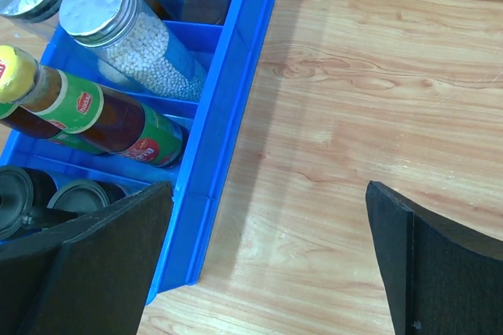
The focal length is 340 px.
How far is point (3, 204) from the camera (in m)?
0.264
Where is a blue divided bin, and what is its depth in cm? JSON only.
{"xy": [225, 46], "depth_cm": 29.4}
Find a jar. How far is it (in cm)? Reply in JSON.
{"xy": [110, 22], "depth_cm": 23.6}
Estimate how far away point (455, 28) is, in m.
0.345
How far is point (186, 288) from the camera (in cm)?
33.3
